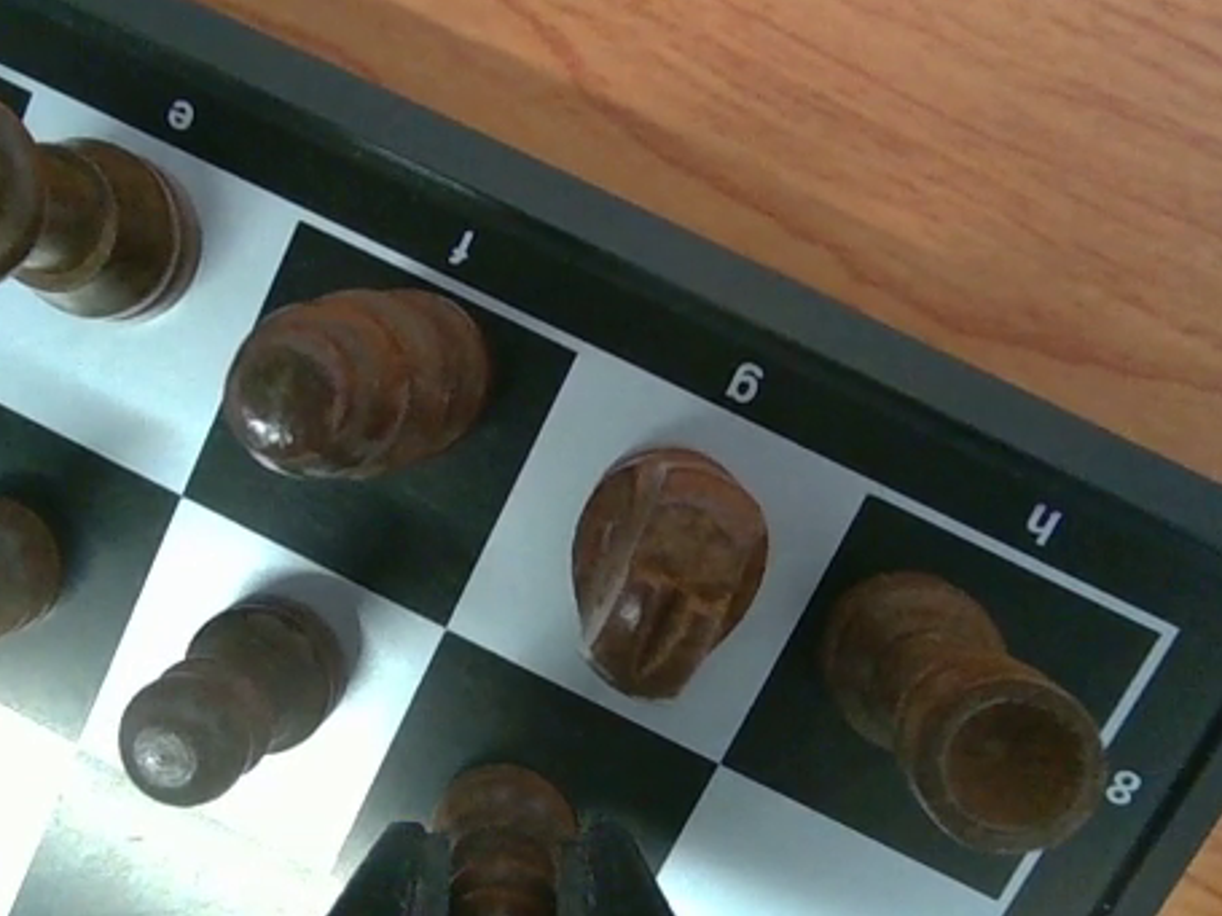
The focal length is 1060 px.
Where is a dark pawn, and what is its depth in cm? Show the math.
Location: (261, 675)
Edges: (185, 658), (278, 751)
Size in the image = sqrt((278 - 185)**2 + (751 - 658)**2) = 132 px
Actual size ~ 1.2 cm
Distance = focal length * actual size / size in the image = 1060 * 1.2 / 132 = 9.6 cm
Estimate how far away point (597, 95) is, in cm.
11.8
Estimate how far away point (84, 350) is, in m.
0.111
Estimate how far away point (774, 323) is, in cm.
10.2
